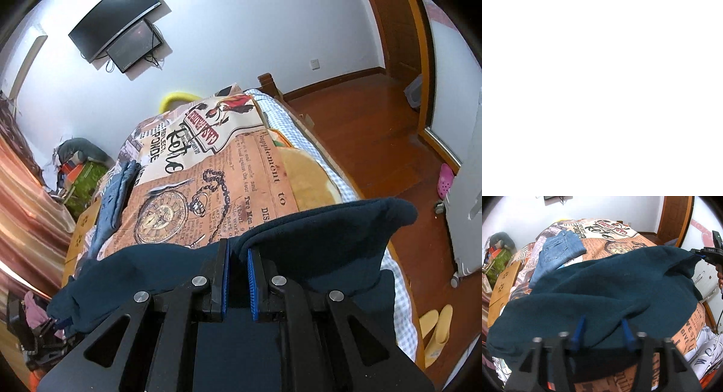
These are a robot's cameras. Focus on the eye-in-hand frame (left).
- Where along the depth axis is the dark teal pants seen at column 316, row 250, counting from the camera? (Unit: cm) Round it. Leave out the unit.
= 12
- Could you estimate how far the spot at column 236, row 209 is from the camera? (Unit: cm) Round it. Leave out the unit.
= 28
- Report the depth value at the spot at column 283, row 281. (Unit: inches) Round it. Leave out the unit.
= 3
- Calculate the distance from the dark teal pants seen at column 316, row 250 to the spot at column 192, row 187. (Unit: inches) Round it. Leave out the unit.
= 12
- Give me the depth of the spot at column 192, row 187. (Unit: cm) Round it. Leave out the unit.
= 38
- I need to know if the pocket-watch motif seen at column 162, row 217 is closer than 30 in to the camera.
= yes
